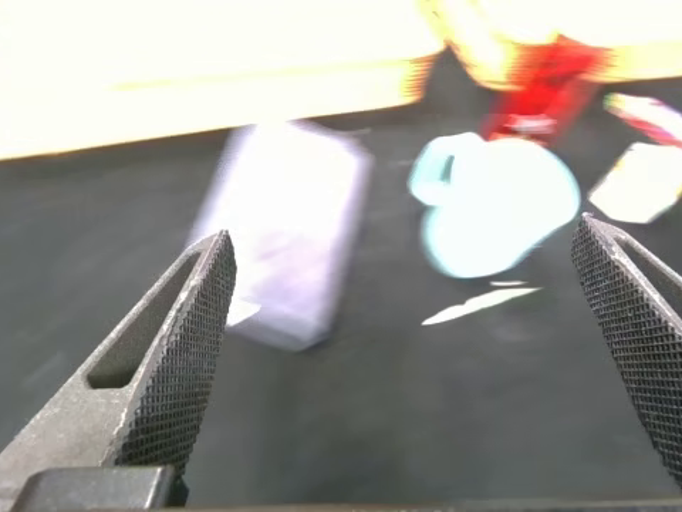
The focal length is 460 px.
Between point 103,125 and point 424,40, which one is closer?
point 103,125

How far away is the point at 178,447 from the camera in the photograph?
0.296ft

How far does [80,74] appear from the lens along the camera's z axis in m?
0.33

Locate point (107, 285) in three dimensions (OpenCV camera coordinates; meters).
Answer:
(-0.161, 0.020, 0.325)

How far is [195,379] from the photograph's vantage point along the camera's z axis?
0.10 metres

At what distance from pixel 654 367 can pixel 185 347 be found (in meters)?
0.09

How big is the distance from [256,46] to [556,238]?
0.35 m

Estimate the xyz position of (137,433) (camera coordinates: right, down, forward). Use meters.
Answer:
(-0.032, 0.028, 0.074)

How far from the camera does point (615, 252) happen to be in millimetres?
100

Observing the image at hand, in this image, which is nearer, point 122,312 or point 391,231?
point 122,312

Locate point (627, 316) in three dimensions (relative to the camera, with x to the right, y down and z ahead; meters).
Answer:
(0.061, 0.013, 0.095)

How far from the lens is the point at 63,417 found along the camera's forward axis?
0.07 metres

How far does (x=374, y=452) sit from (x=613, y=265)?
0.24 m

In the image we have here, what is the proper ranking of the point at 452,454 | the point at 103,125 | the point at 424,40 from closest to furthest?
the point at 452,454 → the point at 103,125 → the point at 424,40

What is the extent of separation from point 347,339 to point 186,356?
9.97 inches

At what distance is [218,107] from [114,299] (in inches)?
6.99

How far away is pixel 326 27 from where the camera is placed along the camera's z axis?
1.623 ft

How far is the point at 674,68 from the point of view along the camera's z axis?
0.62 meters

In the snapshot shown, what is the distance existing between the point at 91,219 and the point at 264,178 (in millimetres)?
131

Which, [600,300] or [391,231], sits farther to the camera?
[391,231]

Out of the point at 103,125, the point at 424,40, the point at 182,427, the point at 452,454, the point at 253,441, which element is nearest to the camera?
the point at 182,427

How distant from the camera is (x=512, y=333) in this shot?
37.4 cm

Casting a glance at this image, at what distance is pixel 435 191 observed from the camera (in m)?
0.38
